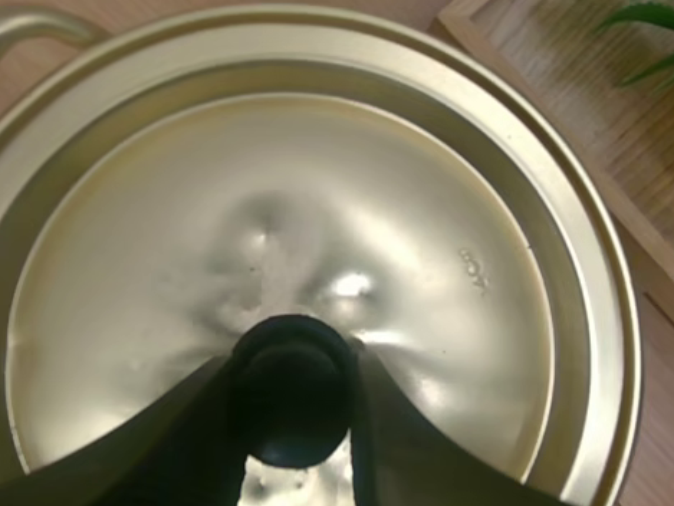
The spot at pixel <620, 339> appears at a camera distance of 13.9 cm.
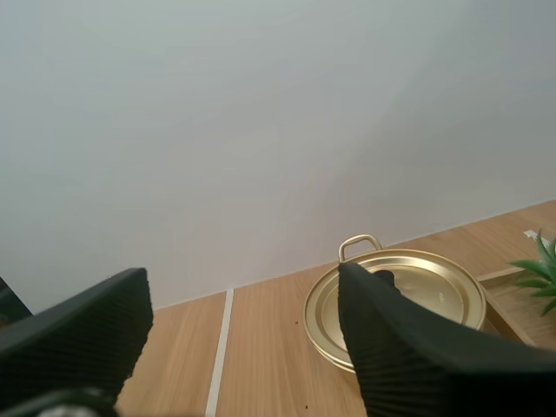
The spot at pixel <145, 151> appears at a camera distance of 47.1 cm.
